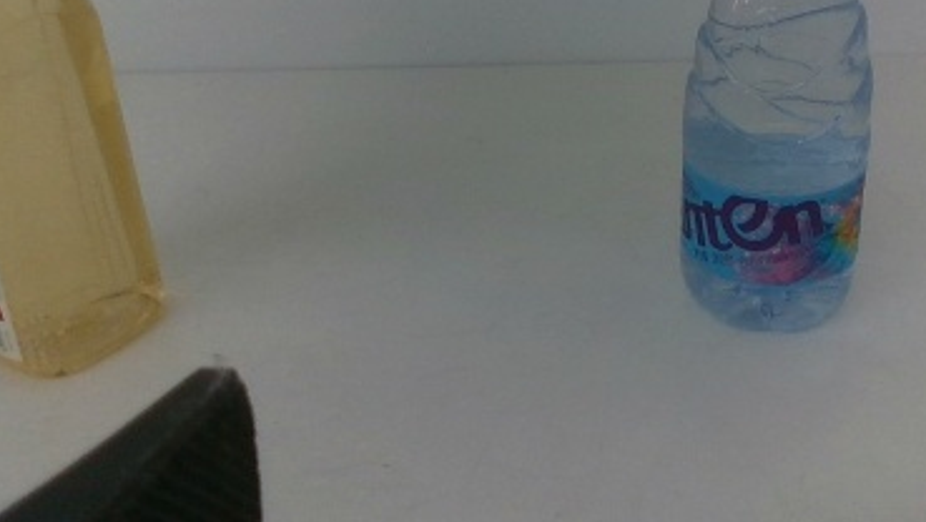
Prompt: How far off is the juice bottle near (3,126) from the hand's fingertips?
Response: 0.300 metres

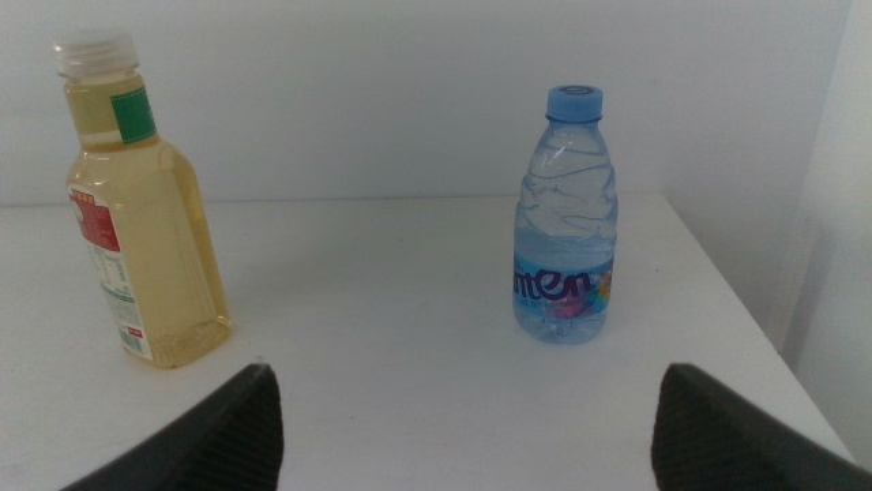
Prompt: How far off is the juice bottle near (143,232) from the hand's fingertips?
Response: 0.299 metres

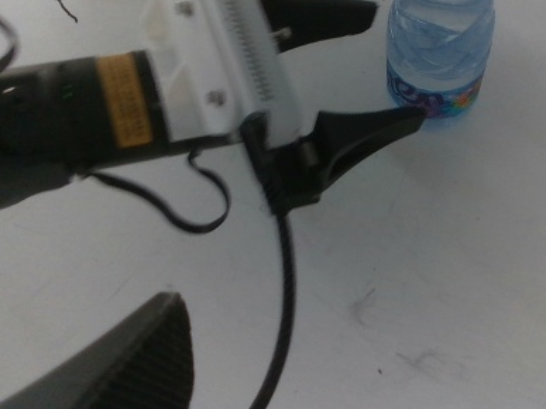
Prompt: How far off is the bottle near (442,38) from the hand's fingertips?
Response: 0.254 metres

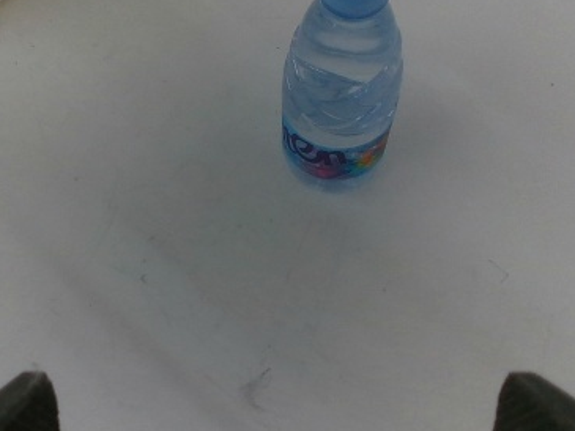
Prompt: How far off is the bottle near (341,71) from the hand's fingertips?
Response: 0.249 metres

